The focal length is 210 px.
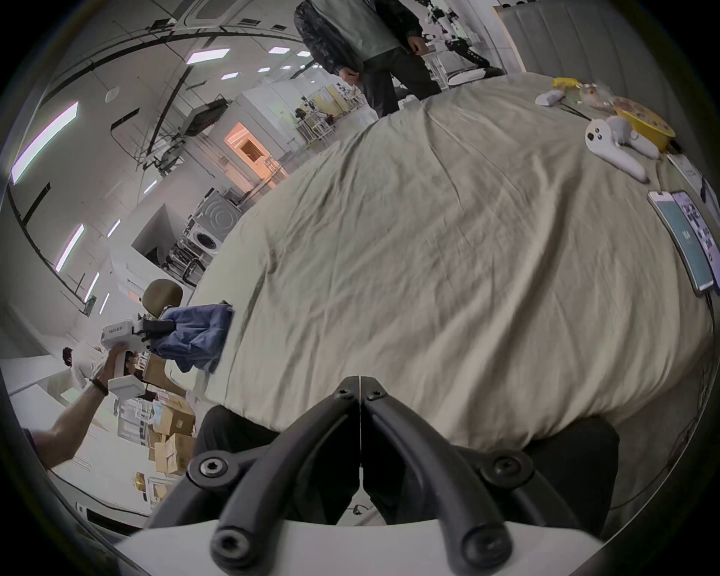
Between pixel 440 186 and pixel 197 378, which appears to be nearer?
pixel 440 186

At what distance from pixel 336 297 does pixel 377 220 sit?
0.462ft

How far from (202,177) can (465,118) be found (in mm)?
8587

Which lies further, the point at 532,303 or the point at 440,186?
the point at 440,186

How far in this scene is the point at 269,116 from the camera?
4.888 m

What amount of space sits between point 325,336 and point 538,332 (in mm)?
225

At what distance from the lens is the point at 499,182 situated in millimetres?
230

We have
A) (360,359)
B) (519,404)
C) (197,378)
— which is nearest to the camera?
(519,404)

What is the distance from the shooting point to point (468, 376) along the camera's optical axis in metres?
0.147

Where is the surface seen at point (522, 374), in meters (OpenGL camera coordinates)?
(0.124, -0.066, -0.123)

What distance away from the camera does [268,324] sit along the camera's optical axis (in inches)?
13.28

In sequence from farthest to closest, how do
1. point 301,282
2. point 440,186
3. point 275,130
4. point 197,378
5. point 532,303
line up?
1. point 275,130
2. point 197,378
3. point 301,282
4. point 440,186
5. point 532,303

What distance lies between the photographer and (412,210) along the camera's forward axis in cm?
29.4

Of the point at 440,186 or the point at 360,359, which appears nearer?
the point at 360,359

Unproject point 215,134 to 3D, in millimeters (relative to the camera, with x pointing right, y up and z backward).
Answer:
(-5047, 5383, -4979)

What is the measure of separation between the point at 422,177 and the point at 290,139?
23.969ft

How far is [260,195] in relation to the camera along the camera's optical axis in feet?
16.271

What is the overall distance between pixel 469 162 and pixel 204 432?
2.060 feet

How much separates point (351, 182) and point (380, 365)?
0.423 m

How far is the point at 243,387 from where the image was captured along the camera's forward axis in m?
0.287

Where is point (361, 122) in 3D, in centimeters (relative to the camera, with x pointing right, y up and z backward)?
(2.8, 355.0, -368.0)

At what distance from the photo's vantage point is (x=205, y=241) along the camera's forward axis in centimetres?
238.5

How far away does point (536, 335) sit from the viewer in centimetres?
13.0
